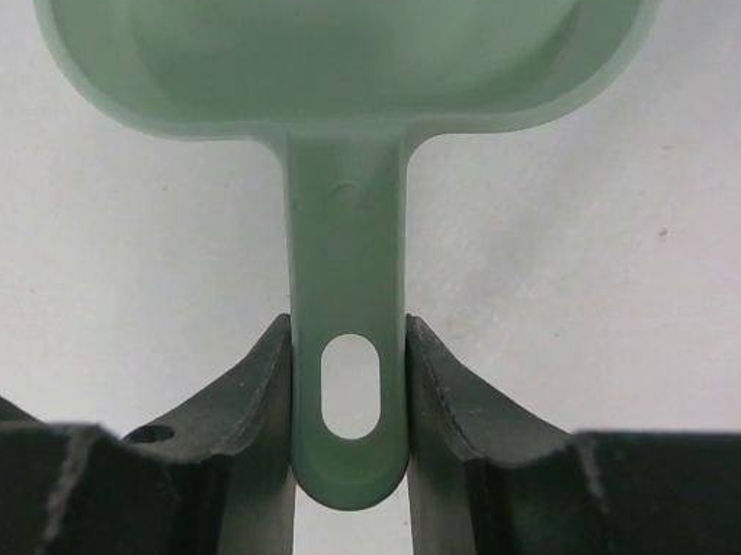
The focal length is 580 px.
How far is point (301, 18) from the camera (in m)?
0.16
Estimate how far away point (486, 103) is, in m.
0.15
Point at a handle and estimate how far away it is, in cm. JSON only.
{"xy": [346, 180], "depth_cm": 12.5}
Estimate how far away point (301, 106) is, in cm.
15.9
